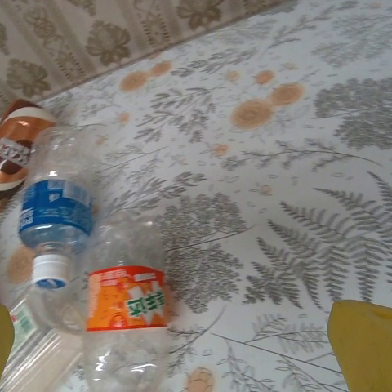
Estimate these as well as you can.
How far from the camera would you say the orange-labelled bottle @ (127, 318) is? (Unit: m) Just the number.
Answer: 0.209
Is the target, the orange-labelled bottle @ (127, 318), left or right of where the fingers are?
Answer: left
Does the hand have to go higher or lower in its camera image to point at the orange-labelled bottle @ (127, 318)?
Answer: down
